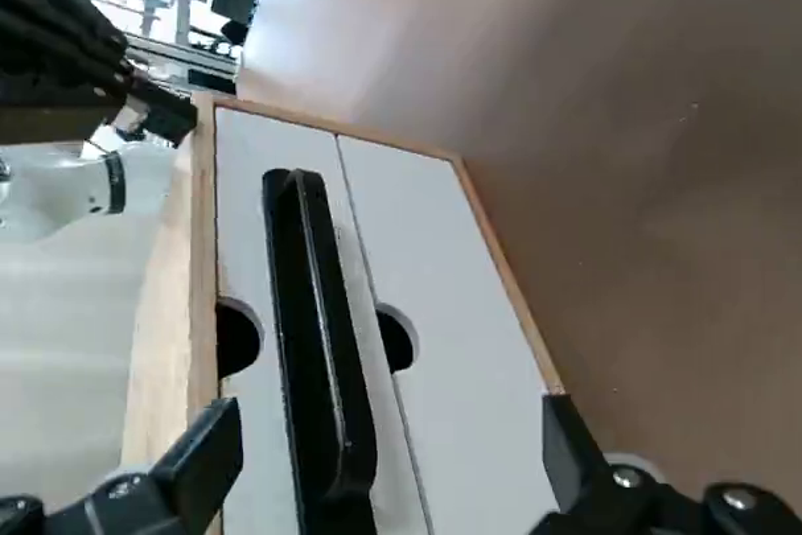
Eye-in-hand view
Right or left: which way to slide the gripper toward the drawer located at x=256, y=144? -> left
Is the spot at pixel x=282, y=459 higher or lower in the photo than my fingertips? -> lower
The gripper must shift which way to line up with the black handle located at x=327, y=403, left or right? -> left
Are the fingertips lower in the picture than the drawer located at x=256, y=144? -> yes
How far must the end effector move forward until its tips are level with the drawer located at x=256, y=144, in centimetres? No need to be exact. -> approximately 17 centimetres
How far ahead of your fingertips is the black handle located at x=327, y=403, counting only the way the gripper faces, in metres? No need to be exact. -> approximately 0.04 metres
